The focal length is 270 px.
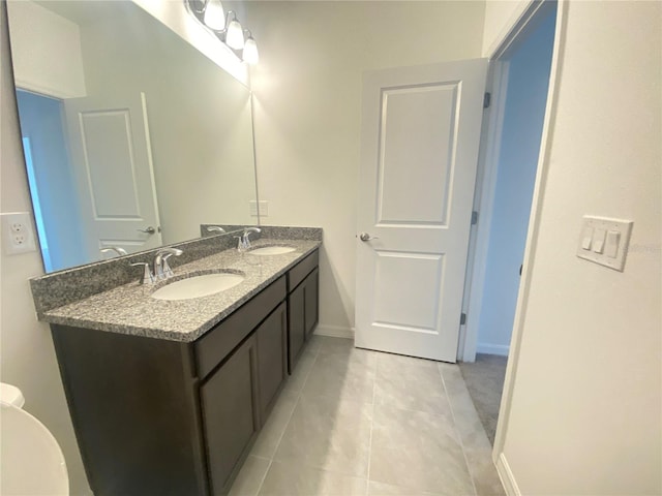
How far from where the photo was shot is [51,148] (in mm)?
888

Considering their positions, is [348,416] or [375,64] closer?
[348,416]

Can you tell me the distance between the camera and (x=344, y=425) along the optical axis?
1409mm

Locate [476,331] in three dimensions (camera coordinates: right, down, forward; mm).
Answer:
(1044, 598, 1932)

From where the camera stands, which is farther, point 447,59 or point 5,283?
point 447,59

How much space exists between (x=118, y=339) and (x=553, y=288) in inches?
53.6

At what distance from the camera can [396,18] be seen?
1766 mm

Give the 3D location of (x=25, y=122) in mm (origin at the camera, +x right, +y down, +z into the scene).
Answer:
(-921, -379, 810)

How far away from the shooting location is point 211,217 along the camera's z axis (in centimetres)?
179

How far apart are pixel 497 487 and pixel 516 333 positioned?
66 cm

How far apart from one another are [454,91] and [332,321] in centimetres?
186

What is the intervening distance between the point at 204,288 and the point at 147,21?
1258mm

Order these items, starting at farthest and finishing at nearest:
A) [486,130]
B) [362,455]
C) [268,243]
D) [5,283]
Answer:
[268,243] → [486,130] → [362,455] → [5,283]

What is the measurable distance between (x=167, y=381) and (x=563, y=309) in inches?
47.7

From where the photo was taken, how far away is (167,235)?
1405mm

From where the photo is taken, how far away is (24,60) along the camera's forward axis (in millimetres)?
806

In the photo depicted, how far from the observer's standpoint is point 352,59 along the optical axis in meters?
1.88

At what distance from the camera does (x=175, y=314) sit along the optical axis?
84 centimetres

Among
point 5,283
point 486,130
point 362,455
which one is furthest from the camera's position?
point 486,130

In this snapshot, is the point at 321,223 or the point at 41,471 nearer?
the point at 41,471

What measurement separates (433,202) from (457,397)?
1.22m

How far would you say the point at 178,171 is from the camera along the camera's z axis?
154 cm

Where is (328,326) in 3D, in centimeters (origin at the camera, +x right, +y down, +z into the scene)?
(-2, 67, 230)
